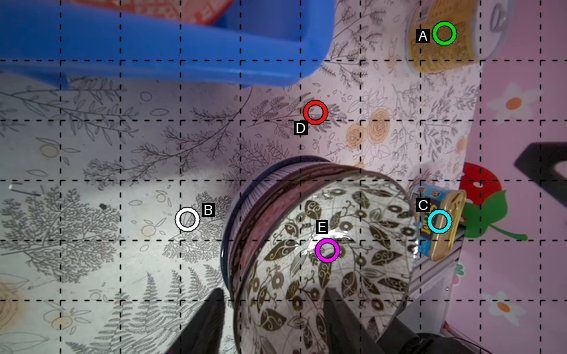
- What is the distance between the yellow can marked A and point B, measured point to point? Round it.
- 0.30 m
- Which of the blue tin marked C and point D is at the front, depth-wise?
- point D
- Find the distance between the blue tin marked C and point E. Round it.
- 0.22 m
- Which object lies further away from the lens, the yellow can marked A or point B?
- the yellow can marked A
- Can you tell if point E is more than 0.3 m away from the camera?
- nope
